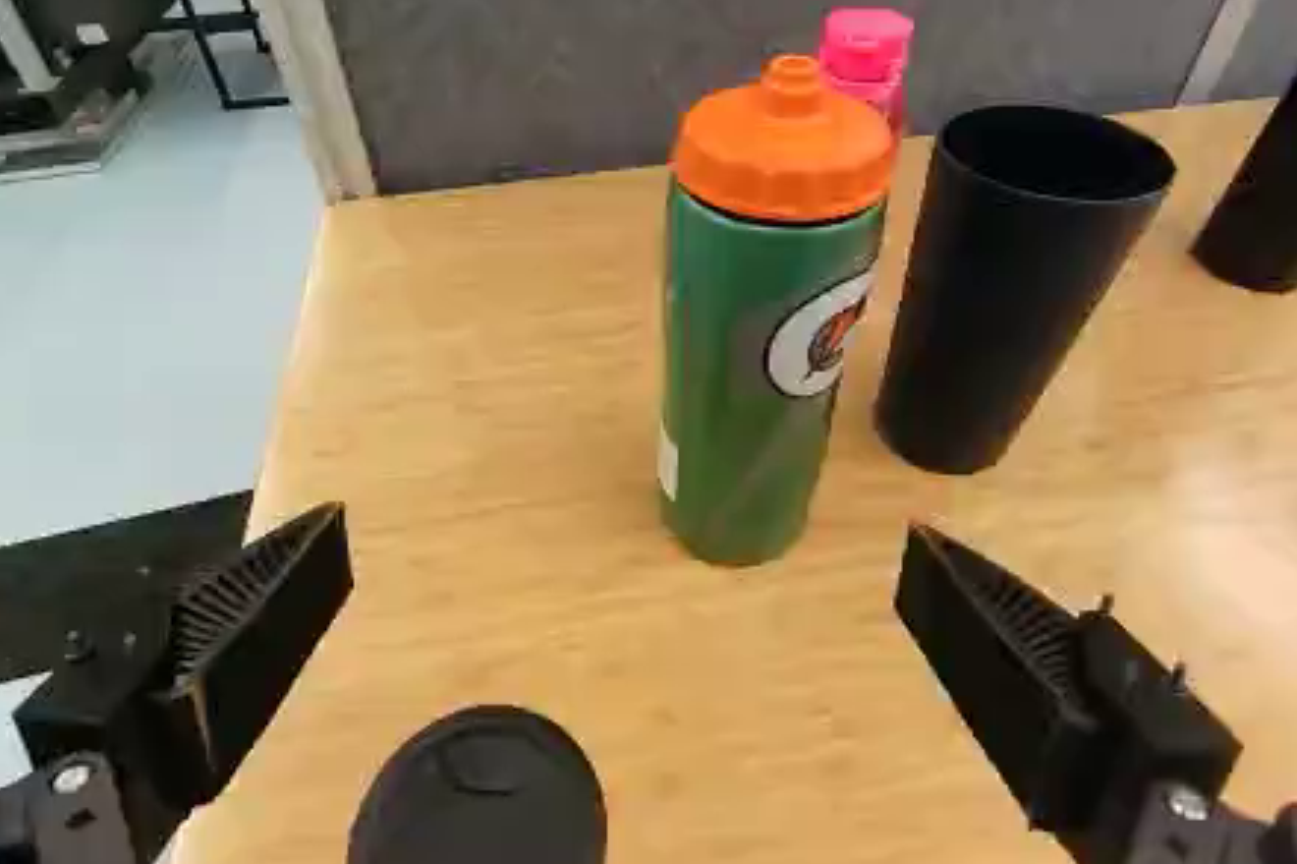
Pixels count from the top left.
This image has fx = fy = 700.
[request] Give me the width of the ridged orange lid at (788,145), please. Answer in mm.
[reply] 66 mm or so.
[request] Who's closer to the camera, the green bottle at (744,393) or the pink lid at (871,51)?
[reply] The green bottle is nearer the lens.
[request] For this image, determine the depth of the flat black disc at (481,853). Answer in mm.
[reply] It's about 251 mm away.
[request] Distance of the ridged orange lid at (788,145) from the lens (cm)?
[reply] It's 20.7 cm away.
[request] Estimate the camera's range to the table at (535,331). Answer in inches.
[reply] Maybe 18.4 in.
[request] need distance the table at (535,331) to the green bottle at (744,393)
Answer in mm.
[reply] Just about 239 mm.
